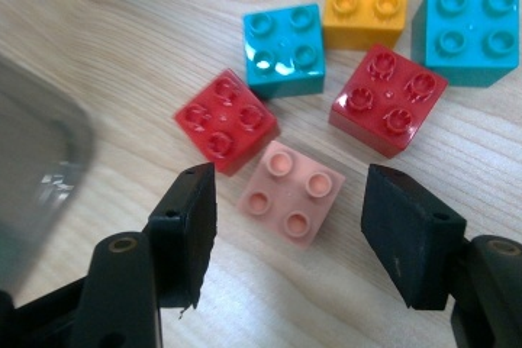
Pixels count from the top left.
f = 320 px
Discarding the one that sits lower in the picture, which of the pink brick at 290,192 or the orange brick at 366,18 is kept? the orange brick
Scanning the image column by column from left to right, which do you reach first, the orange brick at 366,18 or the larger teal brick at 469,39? the orange brick
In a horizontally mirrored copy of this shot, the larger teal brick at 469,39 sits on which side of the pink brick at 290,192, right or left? left
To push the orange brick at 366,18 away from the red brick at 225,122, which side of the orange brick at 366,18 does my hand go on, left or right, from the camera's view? left
